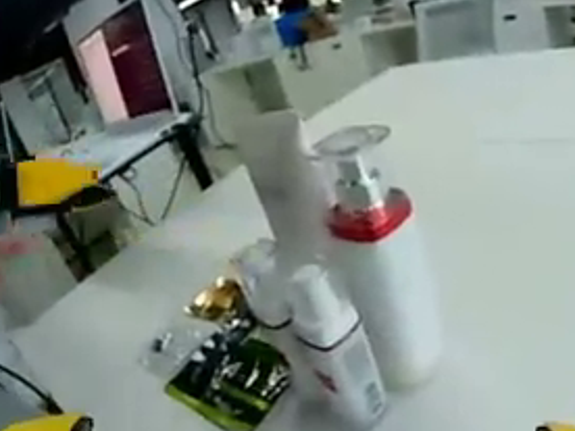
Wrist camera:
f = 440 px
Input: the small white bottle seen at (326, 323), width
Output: Roughly 3.4 cm.
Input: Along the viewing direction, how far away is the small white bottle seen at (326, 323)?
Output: Maybe 21.4 cm.
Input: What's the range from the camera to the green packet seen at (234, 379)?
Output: I'd say 32.4 cm.
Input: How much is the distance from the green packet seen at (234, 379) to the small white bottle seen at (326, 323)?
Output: It comes to 14.6 cm.
